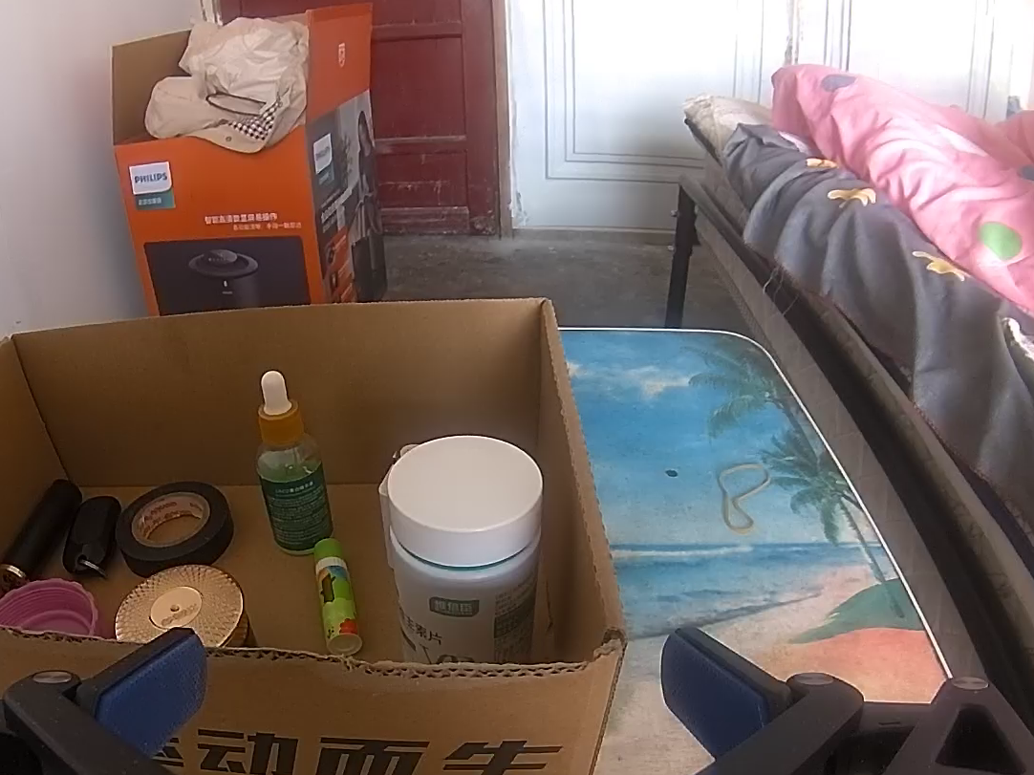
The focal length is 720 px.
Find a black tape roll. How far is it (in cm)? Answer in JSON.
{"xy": [183, 522], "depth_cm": 37.5}
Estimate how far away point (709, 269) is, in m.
1.521
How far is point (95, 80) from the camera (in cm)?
121.5
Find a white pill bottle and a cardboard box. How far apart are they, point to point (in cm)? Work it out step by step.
White pill bottle: pixel (460, 500), depth ≈ 22.3 cm
Cardboard box: pixel (125, 410), depth ≈ 37.8 cm
Gap across the image ≈ 18.8 cm
Depth gap = 37.8 − 22.3 = 15.5 cm
Straight-line distance = √(gap across the image² + depth gap²) = √(18.8² + 15.5²) = 24.4 cm
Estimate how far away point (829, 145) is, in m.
0.766
